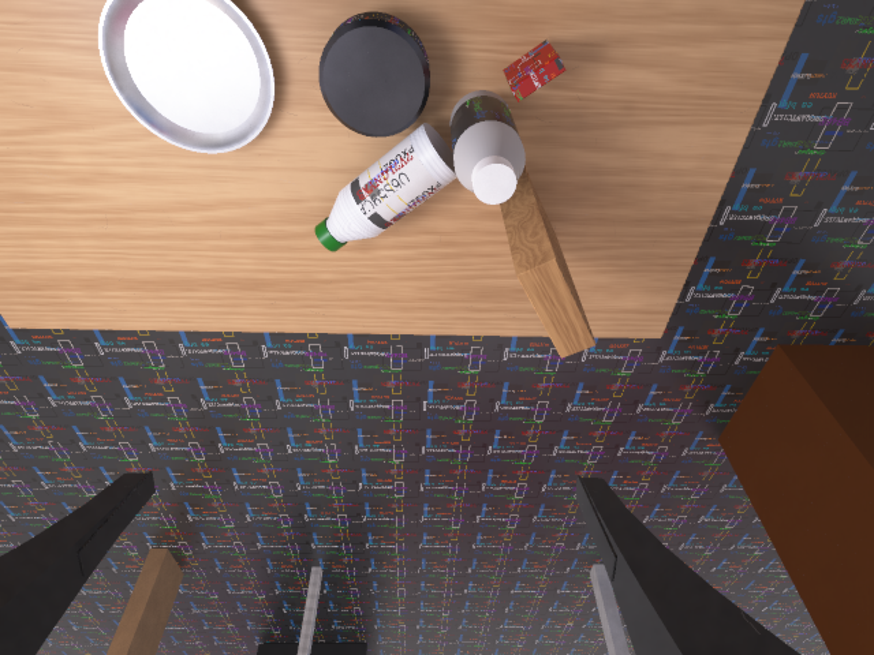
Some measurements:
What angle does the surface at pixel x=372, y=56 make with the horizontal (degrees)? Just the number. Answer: 0
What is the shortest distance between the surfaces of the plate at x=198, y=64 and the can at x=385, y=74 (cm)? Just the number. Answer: 3.9
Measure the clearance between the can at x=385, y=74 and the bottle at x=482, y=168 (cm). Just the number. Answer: 2.6
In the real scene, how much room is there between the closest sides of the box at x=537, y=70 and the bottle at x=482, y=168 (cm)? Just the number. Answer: 1.3
